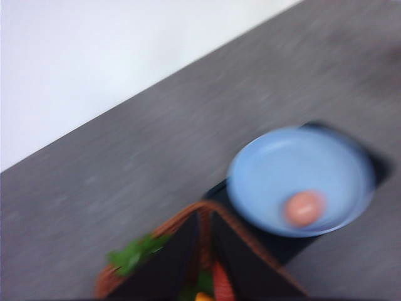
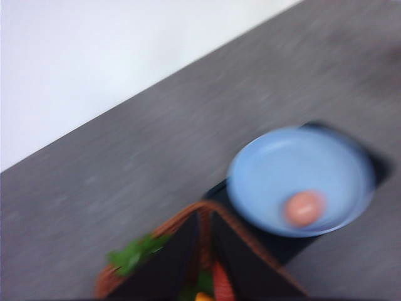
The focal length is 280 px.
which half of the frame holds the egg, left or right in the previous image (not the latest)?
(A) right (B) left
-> (A) right
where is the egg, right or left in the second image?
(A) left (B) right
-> (B) right
